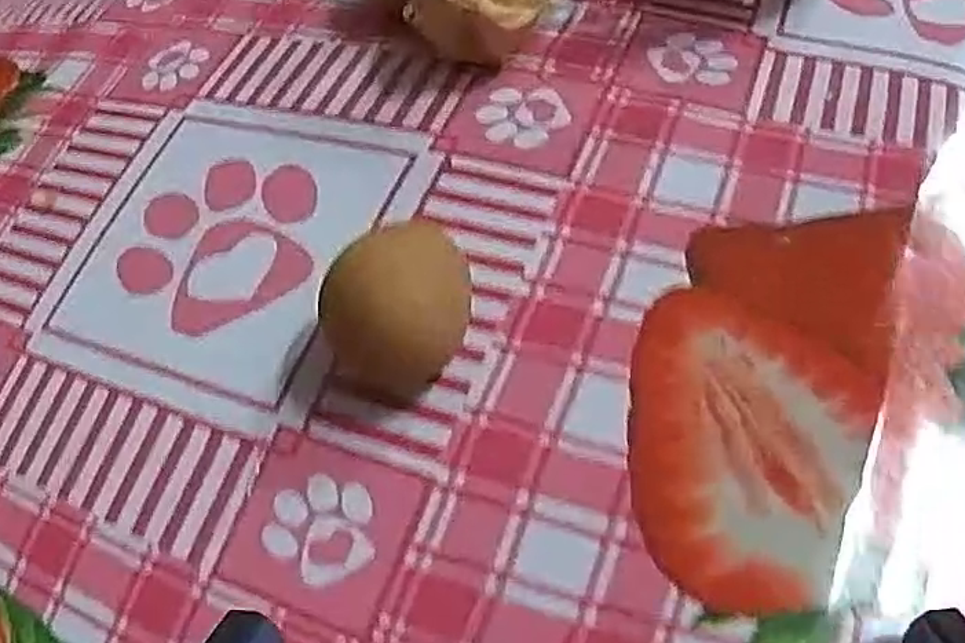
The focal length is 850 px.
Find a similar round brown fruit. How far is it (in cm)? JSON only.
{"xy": [398, 289], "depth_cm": 12.7}
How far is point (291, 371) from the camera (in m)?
0.14
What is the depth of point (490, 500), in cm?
13.3
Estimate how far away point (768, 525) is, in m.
0.13
